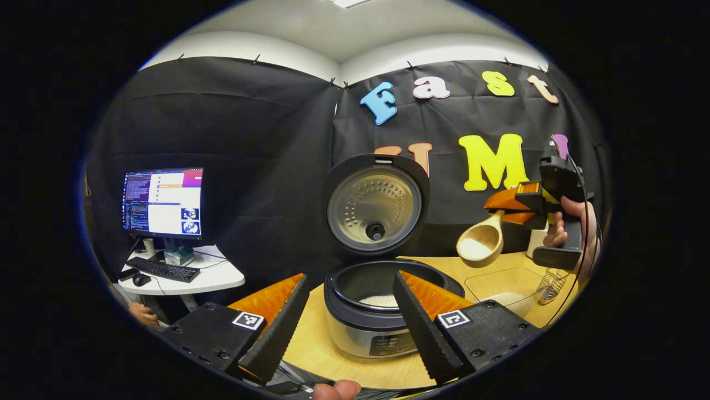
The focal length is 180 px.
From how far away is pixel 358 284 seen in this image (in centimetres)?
31.0

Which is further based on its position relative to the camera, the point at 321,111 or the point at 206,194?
the point at 321,111

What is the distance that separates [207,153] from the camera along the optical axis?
57.0 centimetres

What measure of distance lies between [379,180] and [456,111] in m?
0.736

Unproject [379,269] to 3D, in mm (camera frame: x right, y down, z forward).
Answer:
(53, 158, 335)

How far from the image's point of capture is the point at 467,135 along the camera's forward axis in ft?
2.074

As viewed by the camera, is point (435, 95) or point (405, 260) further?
point (435, 95)

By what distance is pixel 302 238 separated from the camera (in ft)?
3.051

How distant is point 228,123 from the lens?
61.3cm

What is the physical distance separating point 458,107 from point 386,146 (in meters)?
0.465

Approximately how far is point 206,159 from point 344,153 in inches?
29.83

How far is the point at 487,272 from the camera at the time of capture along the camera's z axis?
441mm

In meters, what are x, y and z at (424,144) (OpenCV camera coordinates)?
(0.349, -0.315, 0.771)

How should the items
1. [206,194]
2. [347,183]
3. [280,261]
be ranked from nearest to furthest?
[347,183] → [206,194] → [280,261]

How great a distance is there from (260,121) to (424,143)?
2.776 ft

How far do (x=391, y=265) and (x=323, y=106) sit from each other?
1.134m

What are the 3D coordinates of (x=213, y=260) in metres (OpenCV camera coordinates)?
(-0.585, 0.283, 0.525)

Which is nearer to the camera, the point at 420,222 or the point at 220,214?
the point at 420,222

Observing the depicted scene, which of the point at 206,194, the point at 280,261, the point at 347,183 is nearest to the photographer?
the point at 347,183

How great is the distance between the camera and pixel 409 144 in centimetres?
81.7

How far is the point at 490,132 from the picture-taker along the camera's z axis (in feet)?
1.835

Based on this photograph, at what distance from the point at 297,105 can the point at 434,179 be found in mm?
898

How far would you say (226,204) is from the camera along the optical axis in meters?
0.709
